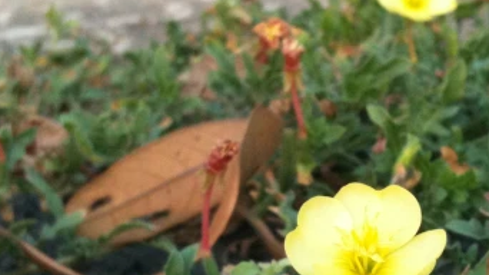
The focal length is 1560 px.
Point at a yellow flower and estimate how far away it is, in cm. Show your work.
Location: (363, 245)
Edges: (285, 241), (443, 248)
Apparent size = √((443 - 285)² + (248 - 241)²) = 158 px
Physical size ≈ 3.0 cm
Depth = focal length · physical size / apparent size = 1560 · 3.0 / 158 = 29.6 cm
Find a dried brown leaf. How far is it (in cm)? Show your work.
Location: (173, 179)
Edges: (79, 228), (279, 131)
Apparent size = √((279 - 79)² + (228 - 131)²) = 222 px
Physical size ≈ 5.9 cm
Depth = focal length · physical size / apparent size = 1560 · 5.9 / 222 = 41.5 cm
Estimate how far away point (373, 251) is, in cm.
29.9
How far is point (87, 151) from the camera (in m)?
0.42
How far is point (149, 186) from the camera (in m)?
0.41
